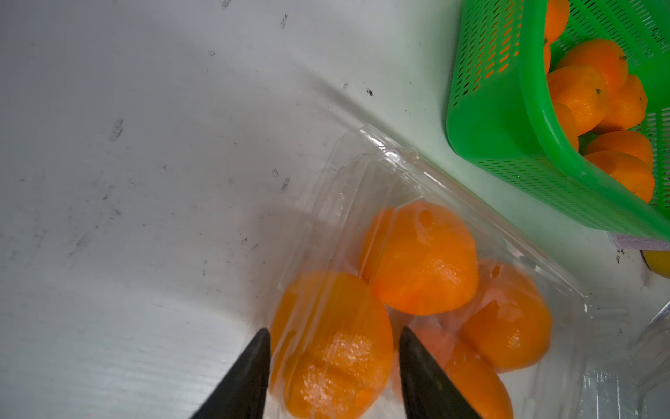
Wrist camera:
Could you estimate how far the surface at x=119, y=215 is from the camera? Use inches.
roughly 5.1 inches
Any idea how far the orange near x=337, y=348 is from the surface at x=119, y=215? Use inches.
roughly 5.3 inches
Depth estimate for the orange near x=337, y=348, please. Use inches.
roughly 4.5 inches
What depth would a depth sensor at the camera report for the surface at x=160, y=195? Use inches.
roughly 5.4 inches
